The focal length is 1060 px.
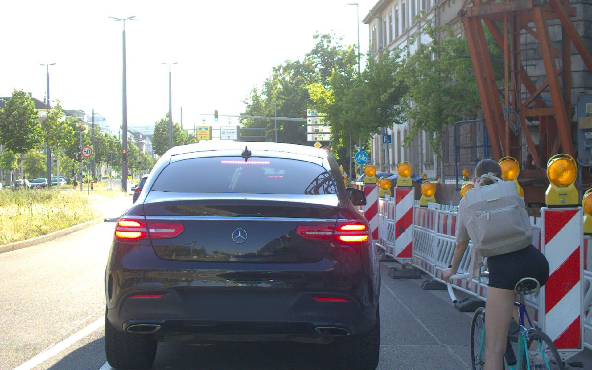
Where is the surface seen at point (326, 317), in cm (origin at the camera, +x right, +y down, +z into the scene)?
(22, 90, 700)

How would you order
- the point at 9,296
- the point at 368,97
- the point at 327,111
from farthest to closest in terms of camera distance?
1. the point at 327,111
2. the point at 368,97
3. the point at 9,296

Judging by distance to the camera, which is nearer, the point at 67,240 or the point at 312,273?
the point at 312,273

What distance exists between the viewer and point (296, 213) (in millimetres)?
7037

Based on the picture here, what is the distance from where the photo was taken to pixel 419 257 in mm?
15388

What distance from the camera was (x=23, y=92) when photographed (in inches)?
1987

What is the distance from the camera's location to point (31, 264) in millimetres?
16525

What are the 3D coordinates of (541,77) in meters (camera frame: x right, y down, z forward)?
(4.12, -1.72, 17.61)

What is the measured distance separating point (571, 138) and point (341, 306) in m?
8.94

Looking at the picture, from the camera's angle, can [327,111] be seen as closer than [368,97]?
No

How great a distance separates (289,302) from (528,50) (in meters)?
9.70

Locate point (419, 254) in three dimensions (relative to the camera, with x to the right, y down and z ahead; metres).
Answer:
(1.82, 1.06, 15.38)

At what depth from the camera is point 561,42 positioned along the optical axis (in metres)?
14.7

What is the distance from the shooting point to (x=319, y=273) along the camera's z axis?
695 centimetres

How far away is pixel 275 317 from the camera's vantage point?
6.92 metres

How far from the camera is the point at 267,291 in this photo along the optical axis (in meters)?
6.82

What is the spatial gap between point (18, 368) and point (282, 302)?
245cm

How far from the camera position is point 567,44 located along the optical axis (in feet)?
56.6

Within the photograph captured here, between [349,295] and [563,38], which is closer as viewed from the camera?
[349,295]

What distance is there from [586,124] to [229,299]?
372 inches

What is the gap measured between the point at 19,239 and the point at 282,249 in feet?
47.6

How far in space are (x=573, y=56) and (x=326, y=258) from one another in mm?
9582

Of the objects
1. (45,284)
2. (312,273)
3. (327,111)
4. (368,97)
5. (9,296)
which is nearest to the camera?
(312,273)
